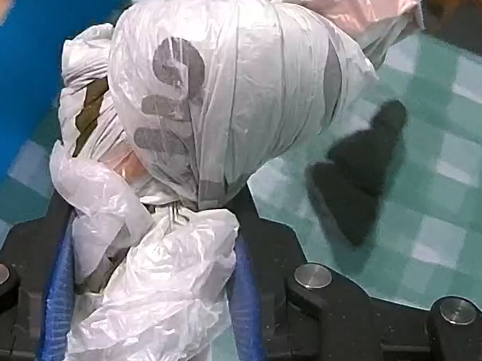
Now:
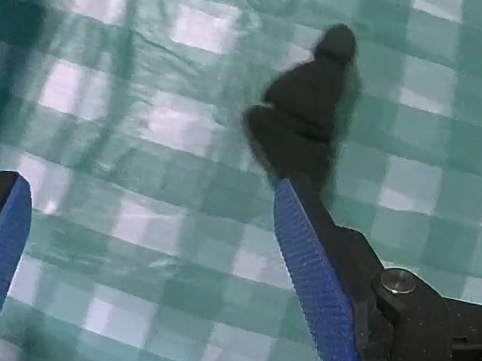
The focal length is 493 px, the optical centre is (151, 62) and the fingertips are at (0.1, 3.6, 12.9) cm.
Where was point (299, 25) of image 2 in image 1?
[359, 98]
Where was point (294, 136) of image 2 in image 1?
[352, 188]
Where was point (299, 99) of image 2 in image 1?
[357, 159]
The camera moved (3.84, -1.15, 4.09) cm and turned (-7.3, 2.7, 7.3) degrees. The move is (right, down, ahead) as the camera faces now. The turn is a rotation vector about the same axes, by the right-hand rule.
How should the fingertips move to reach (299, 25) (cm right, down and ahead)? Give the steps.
Match in image 1: (359, 98)
Lens distortion: too large to triangulate
Estimated depth ≈ 27.7 cm
Right of the camera ≈ 8.6 cm
Down from the camera ≈ -2.2 cm
From the fingertips = (right, down, depth) - fingertips = (8.6, -2.2, 27.7) - (0.1, 3.6, 12.9) = (8.5, -5.8, 14.8) cm
Is that point where the fingertips would close? no
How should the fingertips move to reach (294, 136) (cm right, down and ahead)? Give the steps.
Match in image 1: (352, 188)
Lens distortion: too large to triangulate
Estimated depth ≈ 22.7 cm
Right of the camera ≈ 6.9 cm
Down from the camera ≈ 3.6 cm
From the fingertips = (right, down, depth) - fingertips = (6.9, 3.6, 22.7) - (0.1, 3.6, 12.9) = (6.8, 0.0, 9.8) cm
Is that point where the fingertips would close? no
